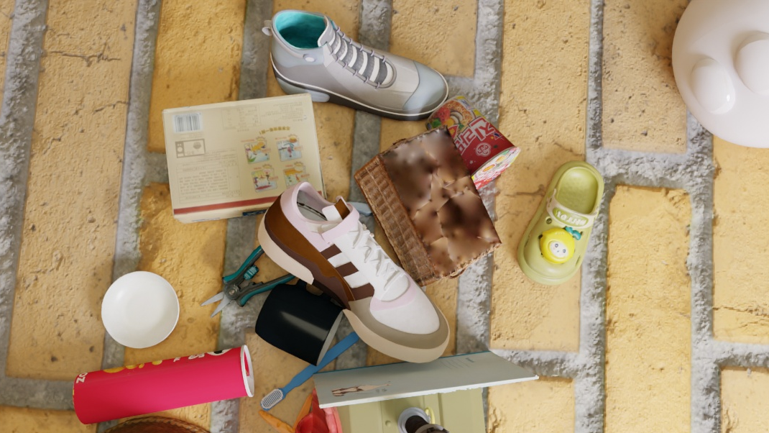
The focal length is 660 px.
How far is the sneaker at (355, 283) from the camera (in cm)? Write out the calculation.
Edge pixels: (275, 200), (444, 351)
True span parallel to the image plane ≈ 28.7 cm
Apparent span = sqrt((444 - 275)^2 + (351 - 200)^2) = 227 px
Distance = focal length * true span / apparent span = 660 * 28.7 / 227 = 83.4 cm
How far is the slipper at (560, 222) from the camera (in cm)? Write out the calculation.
Edge pixels: (590, 164), (536, 282)
True span parallel to the image plane ≈ 18.0 cm
Apparent span = sqrt((590 - 536)^2 + (282 - 164)^2) = 130 px
Distance = focal length * true span / apparent span = 660 * 18.0 / 130 = 91.4 cm
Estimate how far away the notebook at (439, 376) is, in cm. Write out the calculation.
Edge pixels: (317, 396), (526, 369)
True span parallel to the image plane ≈ 26.5 cm
Apparent span = sqrt((526 - 317)^2 + (396 - 369)^2) = 211 px
Distance = focal length * true span / apparent span = 660 * 26.5 / 211 = 82.9 cm
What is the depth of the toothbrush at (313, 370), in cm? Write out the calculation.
Edge pixels: (260, 407), (357, 335)
True span parallel to the image plane ≈ 16.7 cm
Apparent span = sqrt((357 - 260)^2 + (407 - 335)^2) = 121 px
Distance = focal length * true span / apparent span = 660 * 16.7 / 121 = 91.1 cm
